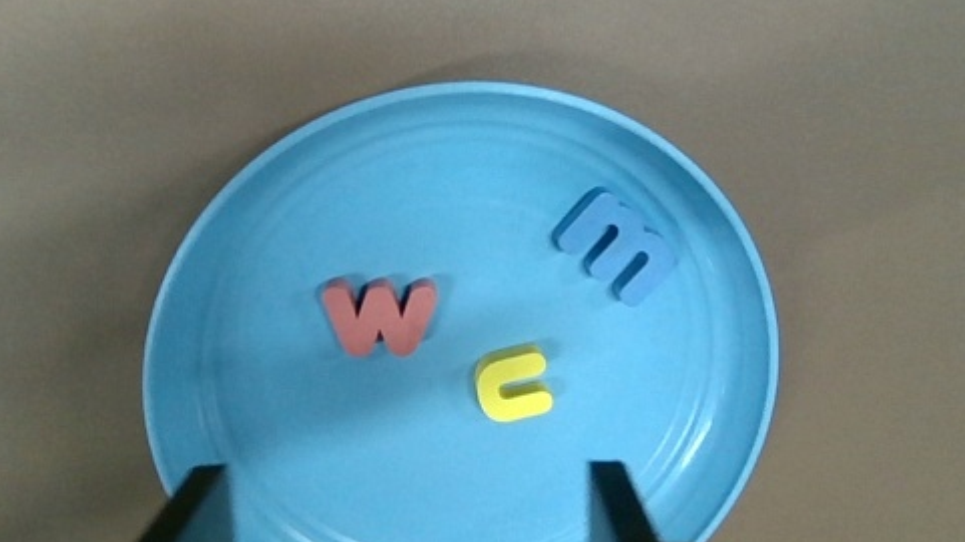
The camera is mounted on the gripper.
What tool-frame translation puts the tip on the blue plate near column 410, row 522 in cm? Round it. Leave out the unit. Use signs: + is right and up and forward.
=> (-1, -6, +10)
